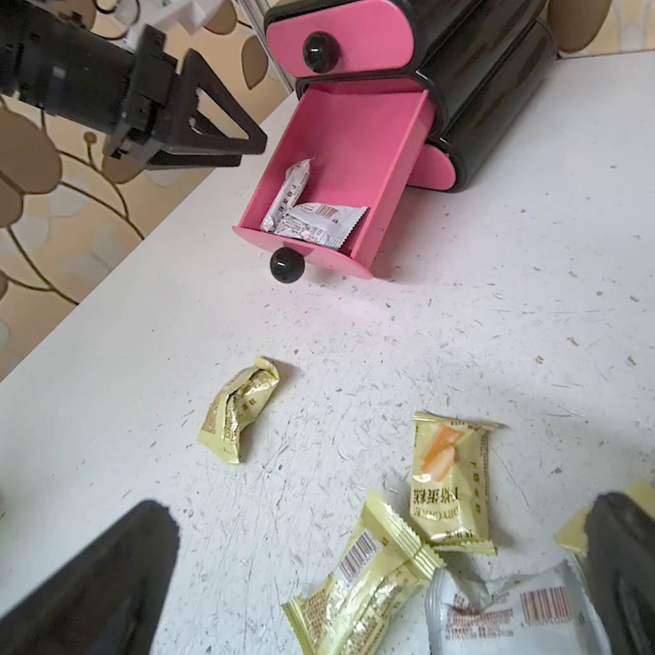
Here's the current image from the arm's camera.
Is it false or true that the white packet near (530, 623) lies on the side of the yellow packet near (241, 399) opposite the right?
1. true 2. false
2
Which direction, right or left, is a sideways-moving arm going if it passes over the yellow packet near (241, 399) before the white packet near (530, 623)?
1. right 2. left
1
Turn the image upside down: which of the white packet near (530, 623) or the yellow packet near (241, 399) would now appear higher?
1. the yellow packet 2. the white packet
2
